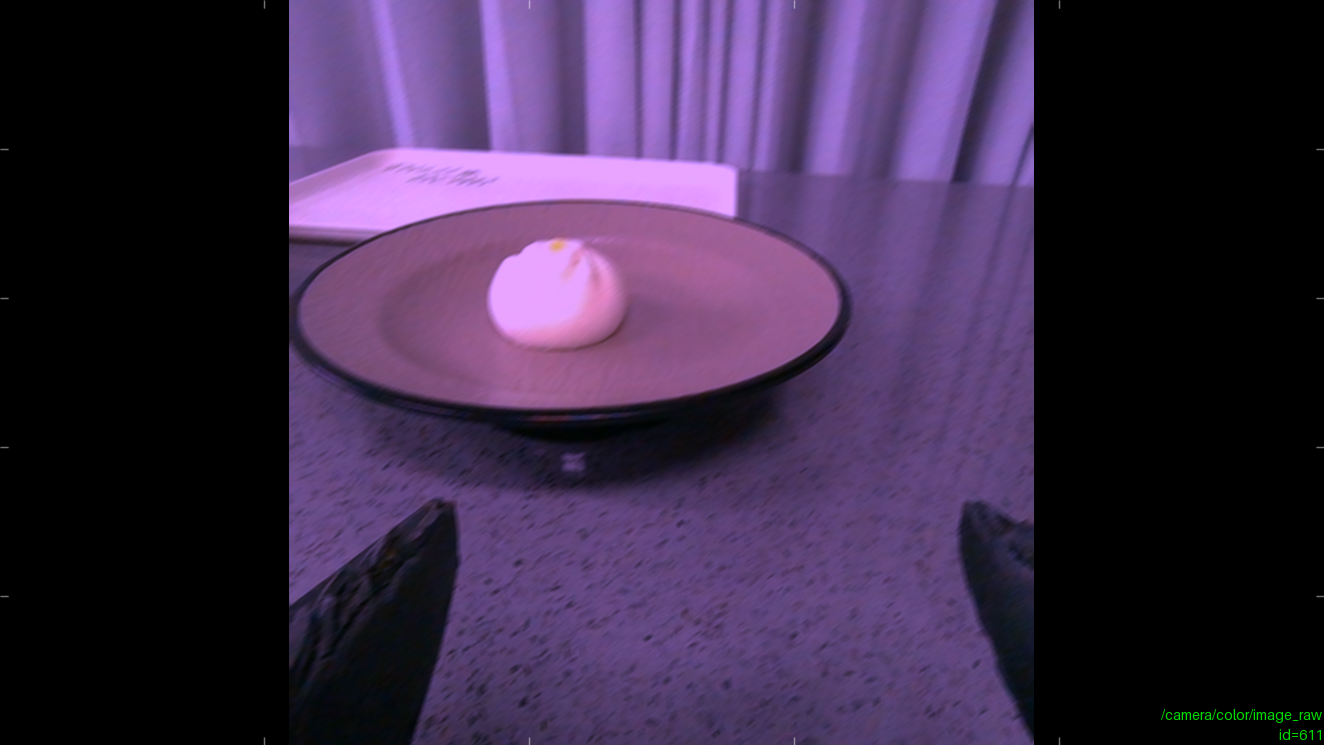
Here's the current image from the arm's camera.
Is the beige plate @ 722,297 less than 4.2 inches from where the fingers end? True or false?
False.
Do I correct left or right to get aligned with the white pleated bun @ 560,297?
left
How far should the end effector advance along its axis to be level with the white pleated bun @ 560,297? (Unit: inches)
6.0
